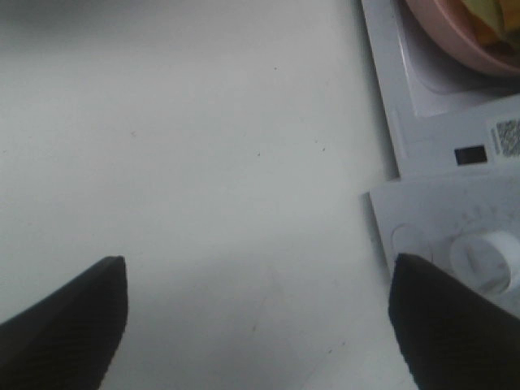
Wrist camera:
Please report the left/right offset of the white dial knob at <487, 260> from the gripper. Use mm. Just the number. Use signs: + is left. -125
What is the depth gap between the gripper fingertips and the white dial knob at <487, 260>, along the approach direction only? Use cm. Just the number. 8.7
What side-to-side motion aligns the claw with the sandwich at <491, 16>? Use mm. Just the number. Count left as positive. -184
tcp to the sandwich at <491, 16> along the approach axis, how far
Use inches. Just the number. 9.2
